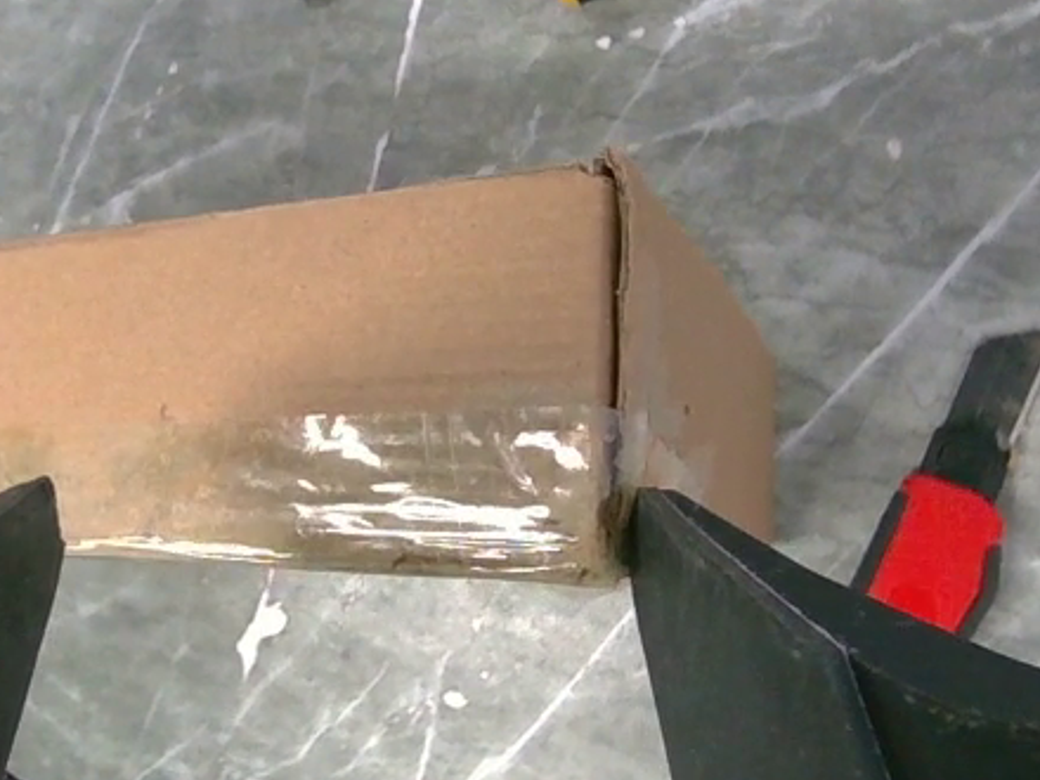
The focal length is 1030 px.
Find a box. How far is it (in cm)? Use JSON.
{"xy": [353, 384], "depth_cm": 16.0}
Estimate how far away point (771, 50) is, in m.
0.304
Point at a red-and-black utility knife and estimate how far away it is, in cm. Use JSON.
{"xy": [930, 556], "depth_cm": 27.5}
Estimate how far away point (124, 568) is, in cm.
42.9
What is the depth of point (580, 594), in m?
0.339
